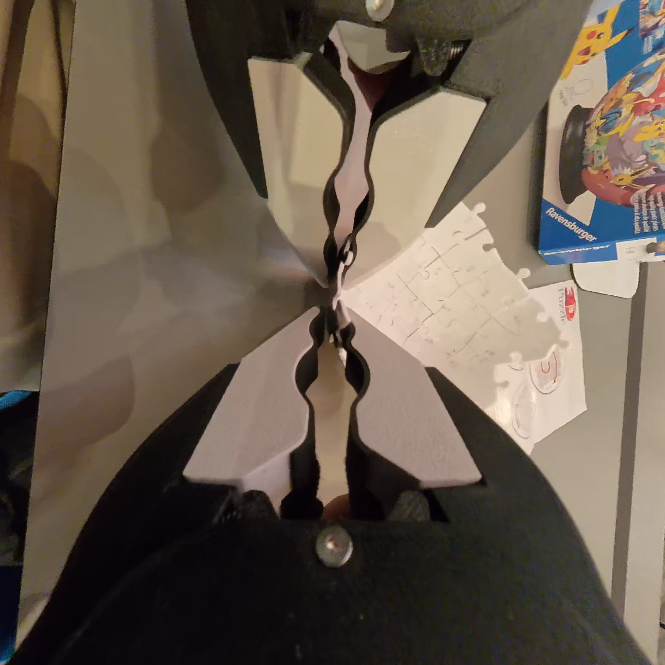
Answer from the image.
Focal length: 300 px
**Question:** Guess how far the blue puzzle box seen at 627,154 is from the lens.
**Answer:** 233 millimetres

**Question:** What's nearer the camera in this picture, the white instruction sheet seen at 549,372 or pixel 369,437?
**Answer:** Pixel 369,437

**Question:** What is the depth value of pixel 107,413?
**Answer:** 132 millimetres

**Question:** Is pixel 553,471 more in the foreground than pixel 379,92? Answer yes or no.
**Answer:** No

